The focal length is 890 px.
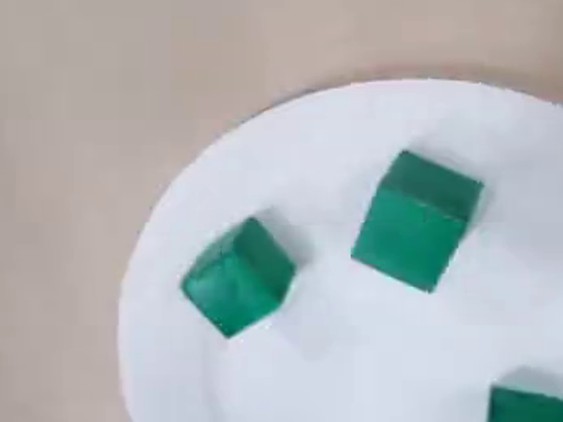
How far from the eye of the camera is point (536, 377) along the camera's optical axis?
0.577ft

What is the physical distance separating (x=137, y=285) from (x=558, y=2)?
4.55 inches

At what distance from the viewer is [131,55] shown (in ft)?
0.62

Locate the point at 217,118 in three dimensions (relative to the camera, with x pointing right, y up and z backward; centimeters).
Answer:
(-1.3, 2.0, -18.6)

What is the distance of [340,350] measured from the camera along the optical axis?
0.19m

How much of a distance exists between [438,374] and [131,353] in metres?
0.08

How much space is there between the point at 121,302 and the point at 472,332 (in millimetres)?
85

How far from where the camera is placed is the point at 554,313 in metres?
0.17

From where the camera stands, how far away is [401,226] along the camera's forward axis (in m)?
0.16

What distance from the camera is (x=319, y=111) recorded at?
6.84 inches

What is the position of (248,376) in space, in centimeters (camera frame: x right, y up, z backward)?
(-0.8, -3.8, -20.4)

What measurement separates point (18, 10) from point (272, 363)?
105mm

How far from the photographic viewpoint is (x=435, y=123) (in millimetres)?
165

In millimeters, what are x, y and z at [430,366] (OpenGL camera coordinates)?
(31, -33, -184)

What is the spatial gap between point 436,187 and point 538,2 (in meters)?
0.04

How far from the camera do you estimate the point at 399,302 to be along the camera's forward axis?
0.597 feet

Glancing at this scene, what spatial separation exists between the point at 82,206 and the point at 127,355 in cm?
3.9

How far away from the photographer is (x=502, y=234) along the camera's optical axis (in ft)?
0.55
